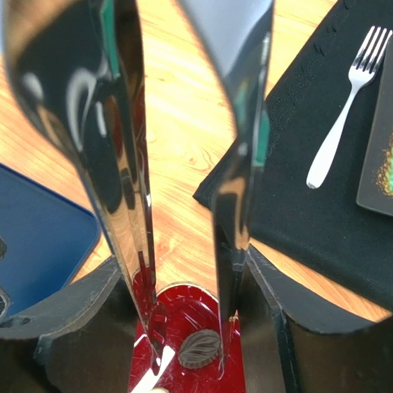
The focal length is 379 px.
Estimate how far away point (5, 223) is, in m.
0.354
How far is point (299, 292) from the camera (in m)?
0.094
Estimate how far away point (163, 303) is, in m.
0.300
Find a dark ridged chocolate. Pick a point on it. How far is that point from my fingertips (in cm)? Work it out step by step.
Where the fingertips would meet: at (185, 253), depth ≈ 14.9 cm
Dark ridged chocolate: at (200, 349), depth ≈ 27.7 cm
Ahead = object depth - fingertip depth = 27.7 - 14.9 = 12.8 cm
Right of the fingertips ≈ 1.0 cm
Down from the fingertips ≈ 8.6 cm
Distance = sqrt(ahead^2 + right^2 + down^2) = sqrt(12.8^2 + 1.0^2 + 8.6^2) = 15.5 cm
